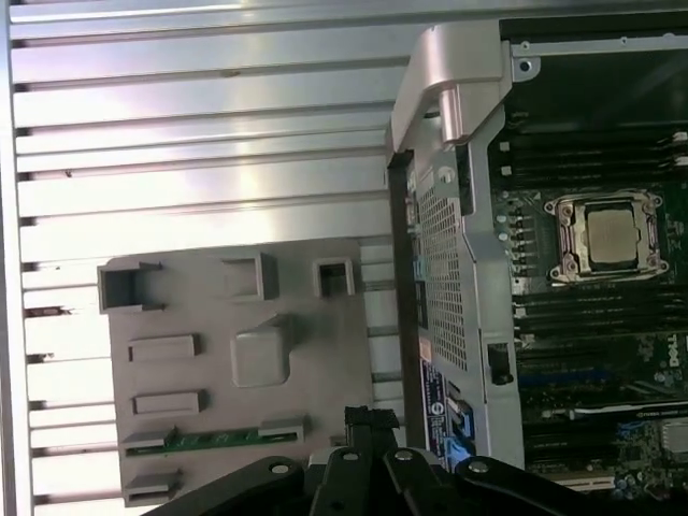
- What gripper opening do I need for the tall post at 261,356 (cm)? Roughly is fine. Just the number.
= 3
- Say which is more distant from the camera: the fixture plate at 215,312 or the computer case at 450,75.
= fixture plate
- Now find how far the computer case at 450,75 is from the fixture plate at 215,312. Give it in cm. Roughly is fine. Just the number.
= 26
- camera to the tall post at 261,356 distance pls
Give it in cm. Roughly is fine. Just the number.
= 22
